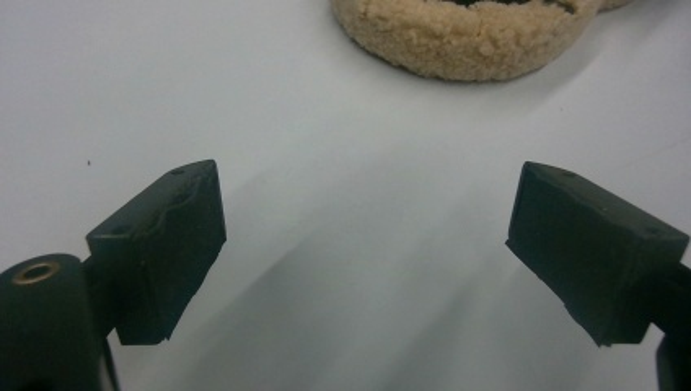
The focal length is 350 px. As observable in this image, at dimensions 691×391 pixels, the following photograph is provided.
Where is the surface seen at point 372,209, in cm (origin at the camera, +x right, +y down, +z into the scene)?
(1.0, 0.5, 12.5)

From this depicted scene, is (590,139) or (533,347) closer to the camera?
(533,347)

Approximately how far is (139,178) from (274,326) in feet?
0.26

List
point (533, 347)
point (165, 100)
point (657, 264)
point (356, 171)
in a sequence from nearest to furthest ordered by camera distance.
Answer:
point (657, 264)
point (533, 347)
point (356, 171)
point (165, 100)

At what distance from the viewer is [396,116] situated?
0.15 m

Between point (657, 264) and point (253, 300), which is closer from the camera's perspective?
point (657, 264)

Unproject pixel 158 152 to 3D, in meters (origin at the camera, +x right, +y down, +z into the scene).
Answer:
(-0.073, -0.017, 0.139)

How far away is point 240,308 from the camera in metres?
0.11

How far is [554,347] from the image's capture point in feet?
0.33

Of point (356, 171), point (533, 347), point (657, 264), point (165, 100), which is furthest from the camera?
point (165, 100)

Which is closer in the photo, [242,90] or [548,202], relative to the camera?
[548,202]

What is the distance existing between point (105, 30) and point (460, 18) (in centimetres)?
17.5

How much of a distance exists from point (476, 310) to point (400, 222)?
0.04 m

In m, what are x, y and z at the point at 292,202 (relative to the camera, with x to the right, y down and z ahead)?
(-0.018, 0.003, 0.127)

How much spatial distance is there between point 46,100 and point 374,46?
14.7 centimetres

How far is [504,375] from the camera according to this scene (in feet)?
0.32

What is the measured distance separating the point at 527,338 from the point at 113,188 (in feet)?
0.49

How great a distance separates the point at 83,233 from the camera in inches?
4.73

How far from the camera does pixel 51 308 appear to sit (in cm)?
5.3

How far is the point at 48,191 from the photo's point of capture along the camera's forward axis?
0.13m

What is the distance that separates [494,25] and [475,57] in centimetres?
1.3

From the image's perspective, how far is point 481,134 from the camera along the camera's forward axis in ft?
0.47

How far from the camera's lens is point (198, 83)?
0.523 ft
